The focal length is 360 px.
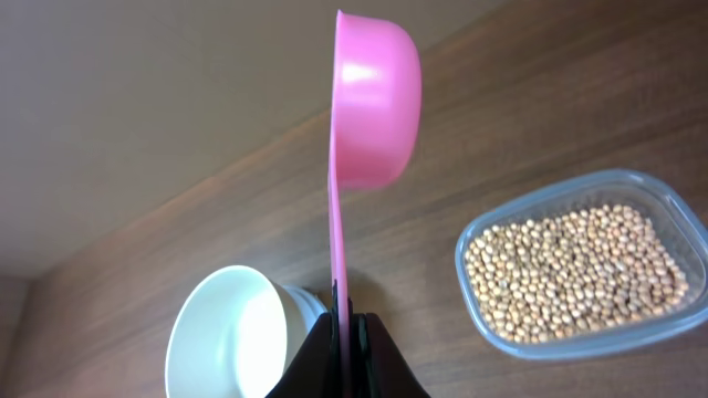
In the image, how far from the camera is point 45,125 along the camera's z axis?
1.623ft

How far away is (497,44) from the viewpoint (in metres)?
0.447

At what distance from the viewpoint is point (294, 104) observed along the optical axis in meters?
0.545

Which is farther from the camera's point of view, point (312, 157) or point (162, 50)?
point (312, 157)

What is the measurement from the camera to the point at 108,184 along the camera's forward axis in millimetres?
624

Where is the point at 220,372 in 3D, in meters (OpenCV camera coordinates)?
(-0.150, 0.201, 0.412)

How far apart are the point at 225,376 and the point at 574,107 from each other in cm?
48.4

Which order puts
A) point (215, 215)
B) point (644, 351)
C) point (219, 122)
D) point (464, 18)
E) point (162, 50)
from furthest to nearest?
point (215, 215)
point (219, 122)
point (464, 18)
point (162, 50)
point (644, 351)

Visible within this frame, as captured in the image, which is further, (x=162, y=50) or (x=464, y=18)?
(x=464, y=18)

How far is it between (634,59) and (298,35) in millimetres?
369

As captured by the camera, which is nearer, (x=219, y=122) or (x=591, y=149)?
(x=591, y=149)

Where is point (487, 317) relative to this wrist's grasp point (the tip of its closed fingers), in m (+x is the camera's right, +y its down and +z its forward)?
(0.105, 0.057, 0.178)

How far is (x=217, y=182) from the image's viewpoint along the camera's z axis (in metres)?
0.637

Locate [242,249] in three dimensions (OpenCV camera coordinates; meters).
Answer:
(-0.162, 0.077, 0.540)

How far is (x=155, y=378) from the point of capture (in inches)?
20.95

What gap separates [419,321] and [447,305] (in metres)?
0.033

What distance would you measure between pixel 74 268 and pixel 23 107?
1.542 ft

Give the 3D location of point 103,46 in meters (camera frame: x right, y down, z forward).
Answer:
(-0.288, -0.177, 0.414)

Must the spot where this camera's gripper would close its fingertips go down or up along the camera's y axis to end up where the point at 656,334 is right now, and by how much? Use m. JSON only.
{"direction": "down", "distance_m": 0.051}

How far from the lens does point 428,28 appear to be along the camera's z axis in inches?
18.66

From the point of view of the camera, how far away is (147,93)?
1.575 feet

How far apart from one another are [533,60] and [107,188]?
698mm

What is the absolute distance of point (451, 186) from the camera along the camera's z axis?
40.7 cm

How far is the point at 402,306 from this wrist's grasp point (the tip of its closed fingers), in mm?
306

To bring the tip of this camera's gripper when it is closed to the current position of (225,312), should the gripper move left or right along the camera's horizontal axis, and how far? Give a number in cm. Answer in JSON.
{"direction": "left", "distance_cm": 14.9}

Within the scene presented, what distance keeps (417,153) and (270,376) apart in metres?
0.307

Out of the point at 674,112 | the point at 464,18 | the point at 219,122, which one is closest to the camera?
the point at 674,112
